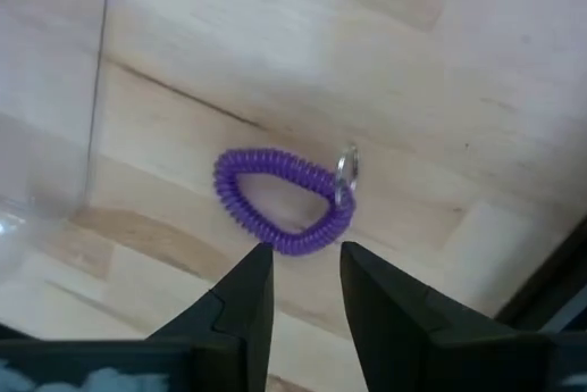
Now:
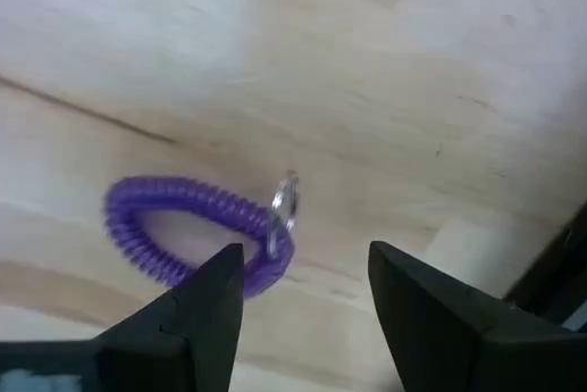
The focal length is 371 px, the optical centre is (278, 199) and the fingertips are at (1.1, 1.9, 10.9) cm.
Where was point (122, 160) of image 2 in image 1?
[225, 138]
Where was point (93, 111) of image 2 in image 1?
[208, 102]
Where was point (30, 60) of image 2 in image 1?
[168, 64]
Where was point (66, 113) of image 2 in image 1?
[189, 103]
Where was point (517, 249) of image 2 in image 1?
[537, 234]
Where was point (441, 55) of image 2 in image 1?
[472, 68]
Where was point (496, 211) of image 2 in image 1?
[518, 198]
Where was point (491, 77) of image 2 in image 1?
[513, 87]
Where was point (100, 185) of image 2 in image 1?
[209, 155]
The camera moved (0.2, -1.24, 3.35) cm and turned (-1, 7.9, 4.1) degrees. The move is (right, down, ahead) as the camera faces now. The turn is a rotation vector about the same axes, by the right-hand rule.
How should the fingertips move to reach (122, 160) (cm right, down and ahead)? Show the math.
Same point in image 1: (225, 138)
Lens distortion: small
With the camera's turn undone = (225, 138) rotated by (1, -7.9, -4.1) degrees = (167, 135)
Disparity in x = 167 - 122 = 45 px
Pixels from centre = 167 - 278 = -111 px
Depth = (focal length · move right - pixels from centre · move ahead) / disparity = (371 · 0.2 - (-111) · 3.35) / 45 = (74.2 - (-371.85)) / 45 = 446.05 / 45 = 9.9 cm
Right of the camera = (x - centre x) · depth / focal length = (122 - 278) · 9.9 / 371 = -4.2 cm
Down from the camera = (y - centre y) · depth / focal length = (160 - 199) · 9.9 / 371 = -1.0 cm
Offset = (right, down, depth) - fingertips = (-4.2, -1.0, 9.9) - (1.1, 1.9, 10.9) = (-5.3, -2.9, -1.0) cm
Between the fingers? no
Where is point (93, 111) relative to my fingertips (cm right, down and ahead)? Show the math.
Same point in image 1: (208, 102)
Lens distortion: small
With the camera's turn undone = (208, 102) rotated by (1, -7.9, -4.1) degrees = (145, 99)
Disparity in x = 145 - 93 = 52 px
Pixels from centre = 145 - 278 = -133 px
Depth = (focal length · move right - pixels from centre · move ahead) / disparity = (371 · 0.2 - (-133) · 3.35) / 52 = (74.2 - (-445.55)) / 52 = 519.75 / 52 = 10.0 cm
Right of the camera = (x - centre x) · depth / focal length = (93 - 278) · 10.0 / 371 = -5.0 cm
Down from the camera = (y - centre y) · depth / focal length = (111 - 199) · 10.0 / 371 = -2.4 cm
Offset = (right, down, depth) - fingertips = (-5.0, -2.4, 10.0) - (1.1, 1.9, 10.9) = (-6.1, -4.3, -0.9) cm
Between the fingers? no
